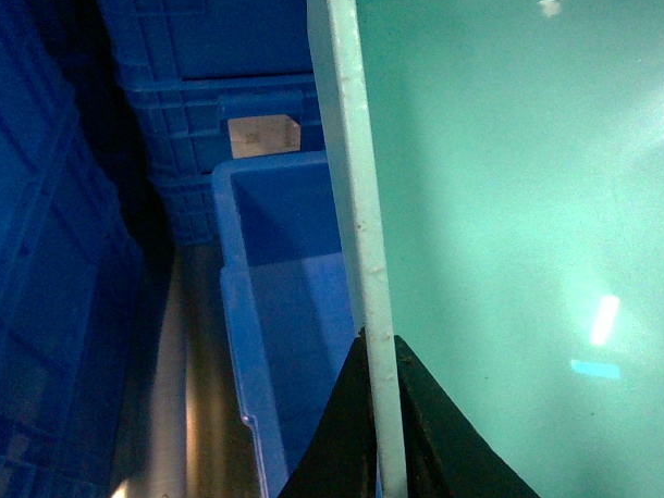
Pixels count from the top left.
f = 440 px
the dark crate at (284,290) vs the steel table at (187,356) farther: The steel table.
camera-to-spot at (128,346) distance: 63.5 centimeters.
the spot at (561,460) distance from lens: 16.2 centimeters.
